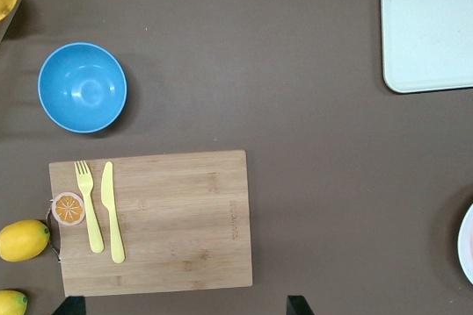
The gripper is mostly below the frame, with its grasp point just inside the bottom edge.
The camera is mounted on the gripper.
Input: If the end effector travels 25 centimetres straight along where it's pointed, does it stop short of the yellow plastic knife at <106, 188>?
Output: yes
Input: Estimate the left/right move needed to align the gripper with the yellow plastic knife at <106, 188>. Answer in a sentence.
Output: The lateral offset of the yellow plastic knife at <106, 188> from the gripper fingertips is 160 millimetres to the left.
